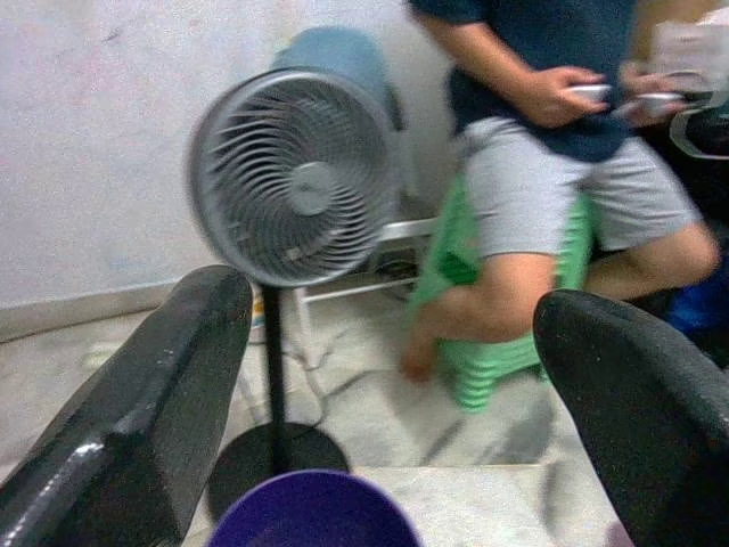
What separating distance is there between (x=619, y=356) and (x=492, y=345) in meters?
0.99

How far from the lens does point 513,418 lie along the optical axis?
1111 millimetres

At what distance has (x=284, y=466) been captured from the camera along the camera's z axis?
33.69 inches

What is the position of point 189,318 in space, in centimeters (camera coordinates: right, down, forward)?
(-2.8, 0.7, 7.3)

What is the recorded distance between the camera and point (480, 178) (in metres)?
0.85

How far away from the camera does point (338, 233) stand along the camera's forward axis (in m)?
0.57

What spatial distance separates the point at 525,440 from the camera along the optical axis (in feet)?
3.47

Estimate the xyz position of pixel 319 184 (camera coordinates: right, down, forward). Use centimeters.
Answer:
(-5.6, -10.3, 53.5)

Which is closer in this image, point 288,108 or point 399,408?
point 288,108

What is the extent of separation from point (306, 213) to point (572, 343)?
47.1 cm

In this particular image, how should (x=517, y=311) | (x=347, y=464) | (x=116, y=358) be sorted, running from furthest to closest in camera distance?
(x=347, y=464)
(x=517, y=311)
(x=116, y=358)

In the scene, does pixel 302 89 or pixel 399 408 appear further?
pixel 399 408

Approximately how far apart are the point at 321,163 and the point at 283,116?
6.8 cm

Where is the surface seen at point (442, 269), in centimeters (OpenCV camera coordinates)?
(18.1, -1.1, 113.2)

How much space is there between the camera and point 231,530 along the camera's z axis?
59.3cm

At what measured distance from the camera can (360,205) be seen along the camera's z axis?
57.4 centimetres

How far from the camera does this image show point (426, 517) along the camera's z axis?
87.8cm

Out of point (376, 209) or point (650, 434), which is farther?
point (376, 209)

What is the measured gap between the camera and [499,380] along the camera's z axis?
121.3cm

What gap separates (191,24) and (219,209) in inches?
32.32

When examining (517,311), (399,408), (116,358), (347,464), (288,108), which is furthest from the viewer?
(399,408)

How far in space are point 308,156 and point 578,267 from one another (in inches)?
30.81

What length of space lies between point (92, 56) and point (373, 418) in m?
1.03
